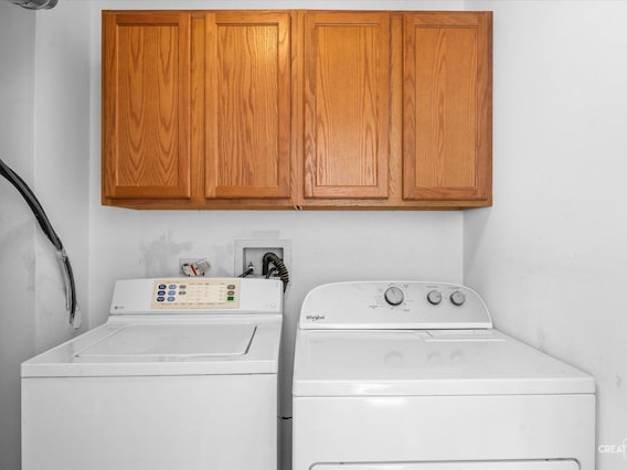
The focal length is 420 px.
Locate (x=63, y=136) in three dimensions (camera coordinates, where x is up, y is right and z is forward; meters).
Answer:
(0.42, -1.07, 1.85)

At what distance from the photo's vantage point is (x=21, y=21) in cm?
163

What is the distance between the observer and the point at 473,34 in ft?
5.61

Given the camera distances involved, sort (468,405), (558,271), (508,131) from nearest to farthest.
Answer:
1. (468,405)
2. (558,271)
3. (508,131)

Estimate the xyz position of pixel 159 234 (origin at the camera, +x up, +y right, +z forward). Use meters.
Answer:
(0.00, -0.76, 2.11)

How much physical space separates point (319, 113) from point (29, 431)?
1.41m

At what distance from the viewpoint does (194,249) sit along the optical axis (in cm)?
212

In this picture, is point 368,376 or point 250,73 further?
point 250,73

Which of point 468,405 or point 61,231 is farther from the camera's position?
point 61,231

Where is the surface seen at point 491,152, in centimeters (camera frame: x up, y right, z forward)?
(34, 74, 172)

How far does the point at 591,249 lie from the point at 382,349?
2.25ft

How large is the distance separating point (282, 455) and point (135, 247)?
1.22m

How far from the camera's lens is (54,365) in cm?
120

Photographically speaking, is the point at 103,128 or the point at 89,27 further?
the point at 89,27

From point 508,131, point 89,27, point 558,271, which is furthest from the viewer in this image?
point 89,27

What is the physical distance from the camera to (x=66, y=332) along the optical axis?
184 centimetres

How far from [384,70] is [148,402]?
1456 millimetres

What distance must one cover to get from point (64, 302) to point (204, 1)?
61.3 inches

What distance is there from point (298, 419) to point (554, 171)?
1.06m

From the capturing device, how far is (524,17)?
148 centimetres

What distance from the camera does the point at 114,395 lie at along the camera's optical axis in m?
1.19

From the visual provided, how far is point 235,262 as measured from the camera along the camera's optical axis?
2.10 metres

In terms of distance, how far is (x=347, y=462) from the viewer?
1084mm
